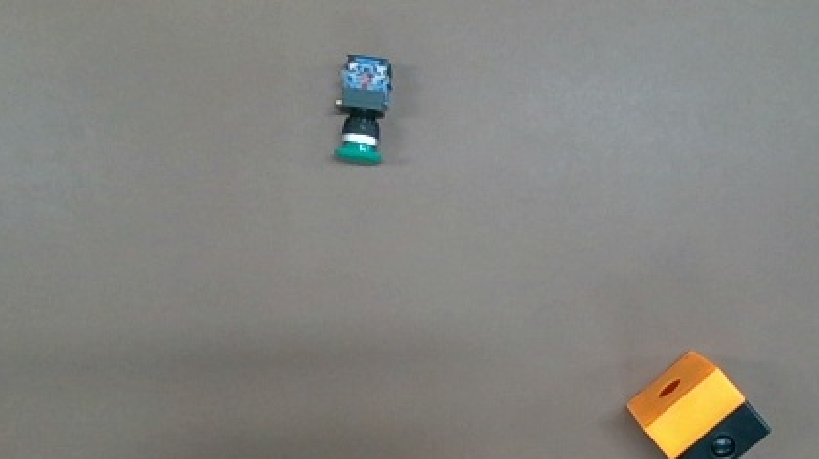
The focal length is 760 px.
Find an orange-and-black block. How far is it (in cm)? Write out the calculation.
Pixel: (694, 415)
Opposite edges: (661, 449), (733, 387)
Size in the image = sqrt((733 - 661)^2 + (449 - 387)^2) = 95 px
Actual size: about 7.1 cm
Depth = focal length * actual size / size in the image = 760 * 7.1 / 95 = 56.8 cm
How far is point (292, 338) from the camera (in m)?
0.644
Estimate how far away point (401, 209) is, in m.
0.622
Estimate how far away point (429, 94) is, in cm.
60.6
